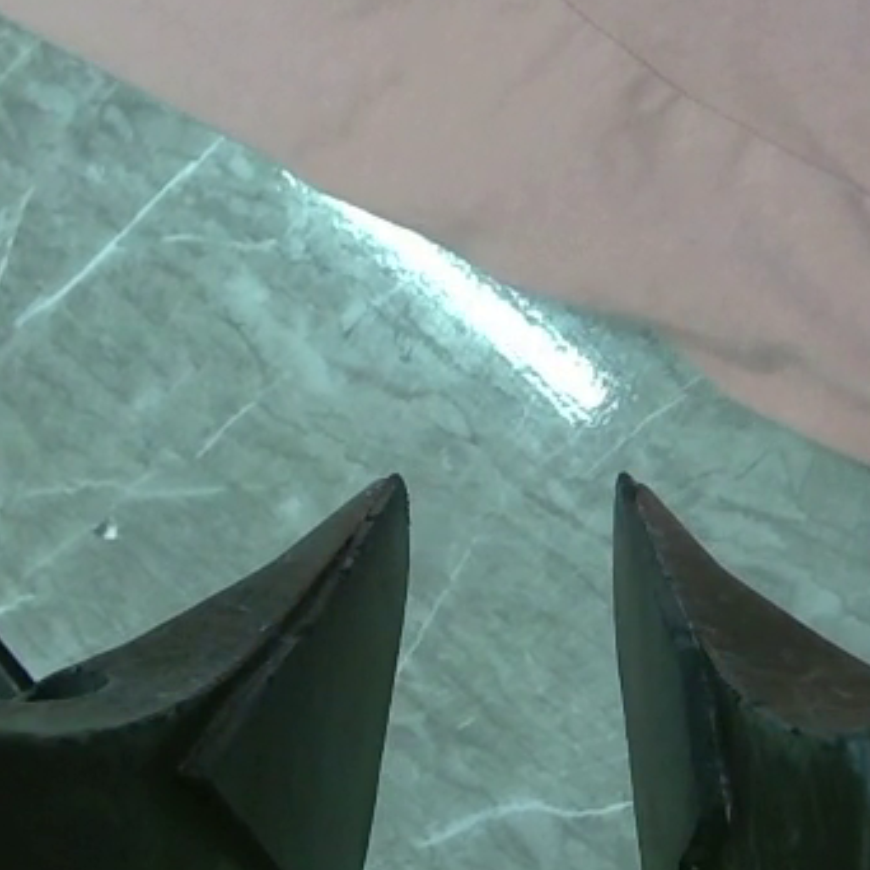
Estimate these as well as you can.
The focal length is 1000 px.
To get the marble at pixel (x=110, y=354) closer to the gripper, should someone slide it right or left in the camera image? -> Right.
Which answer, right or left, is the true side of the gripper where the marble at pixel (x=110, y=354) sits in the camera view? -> Left.
